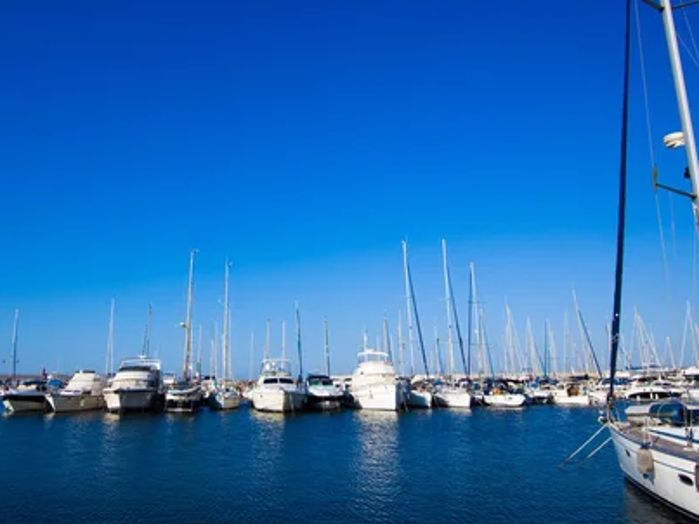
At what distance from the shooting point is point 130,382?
202 ft

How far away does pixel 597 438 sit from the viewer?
4734cm

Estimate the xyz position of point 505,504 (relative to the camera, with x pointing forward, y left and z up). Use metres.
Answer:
(23.63, -5.96, -9.43)

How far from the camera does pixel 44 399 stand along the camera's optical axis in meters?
62.4

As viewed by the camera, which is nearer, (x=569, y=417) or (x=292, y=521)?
(x=292, y=521)

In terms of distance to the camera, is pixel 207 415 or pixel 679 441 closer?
pixel 679 441

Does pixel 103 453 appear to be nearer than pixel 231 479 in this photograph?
No

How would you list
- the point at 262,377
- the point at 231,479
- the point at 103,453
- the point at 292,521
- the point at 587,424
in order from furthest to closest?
the point at 262,377, the point at 587,424, the point at 103,453, the point at 231,479, the point at 292,521

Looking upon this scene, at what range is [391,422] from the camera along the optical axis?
55921mm

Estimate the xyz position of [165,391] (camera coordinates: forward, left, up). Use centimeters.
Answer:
(7070, 2289, -1612)

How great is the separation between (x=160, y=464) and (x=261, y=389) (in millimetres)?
32219

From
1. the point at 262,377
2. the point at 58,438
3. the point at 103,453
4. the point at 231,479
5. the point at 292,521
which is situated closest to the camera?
the point at 292,521

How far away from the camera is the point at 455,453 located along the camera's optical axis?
36548 mm

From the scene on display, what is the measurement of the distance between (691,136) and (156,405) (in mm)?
58901

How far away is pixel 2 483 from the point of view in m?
25.7

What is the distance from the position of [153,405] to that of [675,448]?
54535mm

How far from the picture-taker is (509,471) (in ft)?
101

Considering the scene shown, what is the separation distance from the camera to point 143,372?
2526 inches

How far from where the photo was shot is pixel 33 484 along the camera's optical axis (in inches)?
1000

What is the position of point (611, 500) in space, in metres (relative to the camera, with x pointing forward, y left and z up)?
(24.39, -10.21, -9.43)

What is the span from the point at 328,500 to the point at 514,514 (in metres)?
7.02

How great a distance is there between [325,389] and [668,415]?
153 feet

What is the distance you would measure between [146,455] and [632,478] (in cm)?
2554
